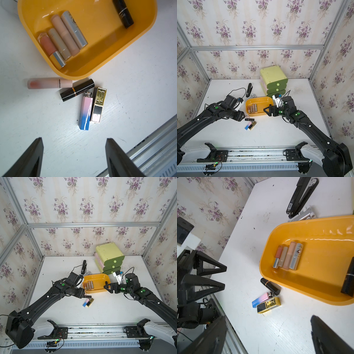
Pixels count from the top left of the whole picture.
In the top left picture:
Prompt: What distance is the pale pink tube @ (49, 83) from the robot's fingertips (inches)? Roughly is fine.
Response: About 5 inches

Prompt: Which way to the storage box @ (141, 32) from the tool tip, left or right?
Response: Right

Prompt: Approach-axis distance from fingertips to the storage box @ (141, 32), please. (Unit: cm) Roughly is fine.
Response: About 15 centimeters

